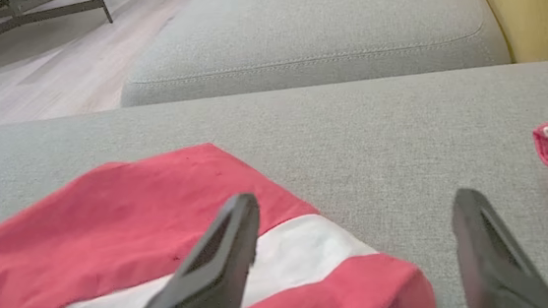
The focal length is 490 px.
How far is the surface at 111,58 located from the surface at 14,154? (in cm) No need to be exact. Answer in JSON.
Answer:
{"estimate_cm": 155}
How far is the surface at 129,152 located from the surface at 392,92? (in cm) No need to be exact. Answer in JSON.
Answer:
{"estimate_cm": 23}
How far is the surface at 419,62 located from the surface at 209,75? (in cm) No need to be exact. Answer in JSON.
Answer:
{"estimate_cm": 28}
So how far away from us is the surface at 392,92 in this picture? (in cm) No need to be exact. Answer in JSON.
Answer:
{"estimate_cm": 42}
Which of the surface at 17,188 and the surface at 14,154 is at the greater distance from the camera? Answer in JSON.
Answer:
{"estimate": "surface at 14,154"}
Depth of the surface at 419,62 from the viewer? (in cm) No need to be exact. Answer in JSON.
Answer:
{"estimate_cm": 60}
Does the surface at 209,75 sit beyond the 30 centimeters mark from the camera? Answer in JSON.
Answer:
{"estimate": true}
How far does the camera sit from the surface at 129,152? (in cm) No need to be exact. Answer in JSON.
Answer:
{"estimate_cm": 43}
